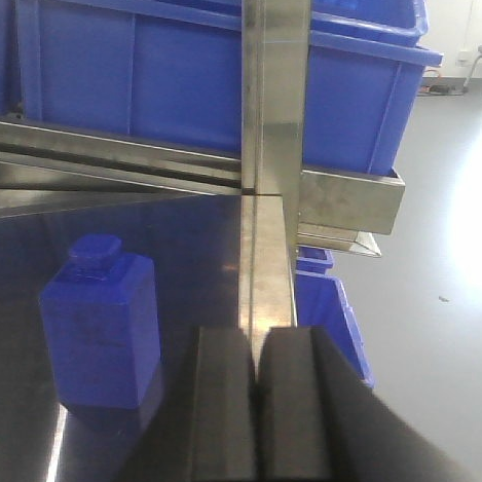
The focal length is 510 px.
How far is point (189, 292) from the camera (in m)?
0.374
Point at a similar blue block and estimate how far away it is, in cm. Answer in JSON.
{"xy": [99, 304], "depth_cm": 25.0}
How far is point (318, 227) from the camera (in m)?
0.633
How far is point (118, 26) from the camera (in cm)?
54.5
